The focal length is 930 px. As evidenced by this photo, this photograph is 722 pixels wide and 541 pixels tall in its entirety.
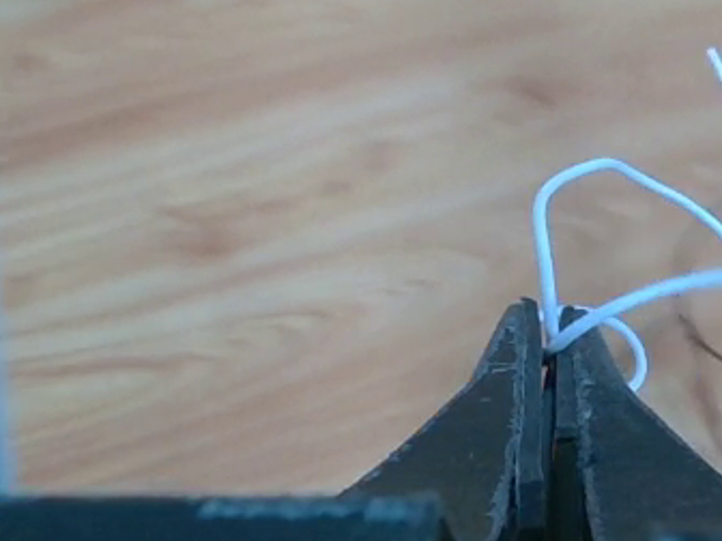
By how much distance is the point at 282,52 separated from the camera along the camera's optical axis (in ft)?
1.685

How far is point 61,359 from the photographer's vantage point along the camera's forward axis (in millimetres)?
488

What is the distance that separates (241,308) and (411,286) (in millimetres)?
83

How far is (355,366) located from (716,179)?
8.10 inches

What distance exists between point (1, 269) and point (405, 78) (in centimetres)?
22.2

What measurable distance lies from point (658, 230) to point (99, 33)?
0.318 meters

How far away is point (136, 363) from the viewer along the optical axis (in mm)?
481

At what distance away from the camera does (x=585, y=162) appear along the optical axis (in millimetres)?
470

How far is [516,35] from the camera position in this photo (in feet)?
1.623

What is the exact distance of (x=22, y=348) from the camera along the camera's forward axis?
49.2 centimetres

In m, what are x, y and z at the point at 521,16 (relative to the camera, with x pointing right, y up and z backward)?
(0.088, 0.140, -0.497)

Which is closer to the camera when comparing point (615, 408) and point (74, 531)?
point (74, 531)

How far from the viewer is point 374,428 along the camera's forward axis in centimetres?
45.4

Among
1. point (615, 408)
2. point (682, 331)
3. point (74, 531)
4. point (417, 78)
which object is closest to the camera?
point (74, 531)

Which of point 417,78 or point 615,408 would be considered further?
point 417,78

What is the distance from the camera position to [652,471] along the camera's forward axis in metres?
0.081

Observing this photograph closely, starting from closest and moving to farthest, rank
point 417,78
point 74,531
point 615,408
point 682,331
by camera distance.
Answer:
point 74,531 < point 615,408 < point 682,331 < point 417,78

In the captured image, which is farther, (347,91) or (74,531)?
(347,91)

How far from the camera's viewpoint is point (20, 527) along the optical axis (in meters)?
0.038

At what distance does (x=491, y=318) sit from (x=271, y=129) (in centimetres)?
15.3

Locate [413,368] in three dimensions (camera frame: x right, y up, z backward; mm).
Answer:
(27, -47, -458)

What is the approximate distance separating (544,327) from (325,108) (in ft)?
1.260

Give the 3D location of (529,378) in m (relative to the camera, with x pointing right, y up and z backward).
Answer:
(0.020, -0.013, -0.109)
